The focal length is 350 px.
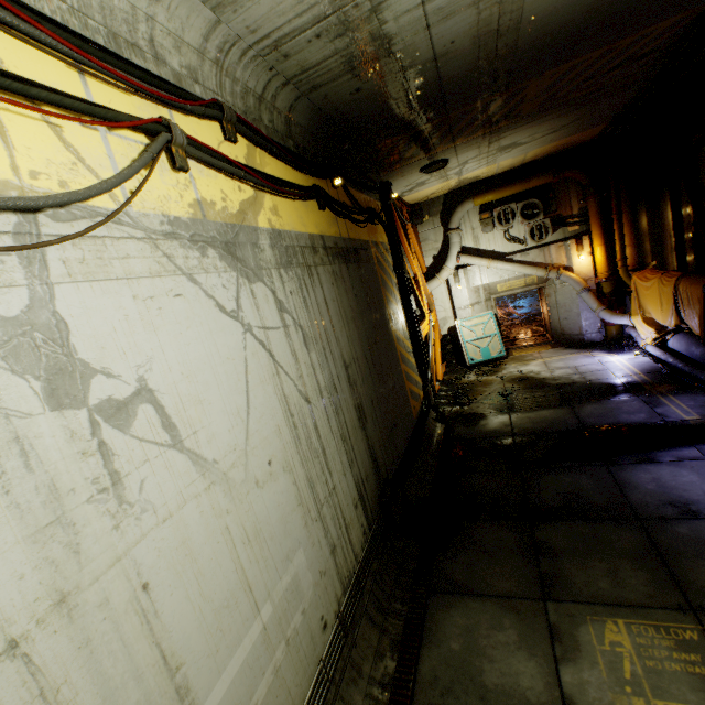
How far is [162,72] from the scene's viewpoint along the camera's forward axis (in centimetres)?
307

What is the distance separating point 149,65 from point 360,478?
518cm

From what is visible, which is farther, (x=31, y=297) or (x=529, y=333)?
(x=529, y=333)

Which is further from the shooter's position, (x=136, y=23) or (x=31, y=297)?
(x=136, y=23)

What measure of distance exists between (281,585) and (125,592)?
1.58 m

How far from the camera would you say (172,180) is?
295cm

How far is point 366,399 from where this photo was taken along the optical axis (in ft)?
19.8

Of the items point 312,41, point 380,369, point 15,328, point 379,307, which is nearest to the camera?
point 15,328

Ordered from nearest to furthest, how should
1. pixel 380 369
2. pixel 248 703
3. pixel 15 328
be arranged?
pixel 15 328 → pixel 248 703 → pixel 380 369

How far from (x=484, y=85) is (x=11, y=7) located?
642 centimetres

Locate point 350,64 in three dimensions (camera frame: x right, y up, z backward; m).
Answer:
(-0.02, 3.68, -4.50)

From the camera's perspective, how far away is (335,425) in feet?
15.8

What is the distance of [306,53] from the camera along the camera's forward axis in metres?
4.08

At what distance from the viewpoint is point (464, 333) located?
14.7m

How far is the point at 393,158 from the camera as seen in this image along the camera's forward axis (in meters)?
8.47

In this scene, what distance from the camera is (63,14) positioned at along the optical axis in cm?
234

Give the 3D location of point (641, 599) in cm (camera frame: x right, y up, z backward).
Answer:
(345, -295, -421)

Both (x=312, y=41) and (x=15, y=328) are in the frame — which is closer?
(x=15, y=328)

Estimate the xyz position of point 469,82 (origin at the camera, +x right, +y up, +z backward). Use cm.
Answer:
(193, 445, -580)

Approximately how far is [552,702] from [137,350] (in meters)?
5.03

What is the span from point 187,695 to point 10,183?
3225 mm

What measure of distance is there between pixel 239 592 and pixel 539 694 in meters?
3.32

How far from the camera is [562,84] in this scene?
6902 millimetres
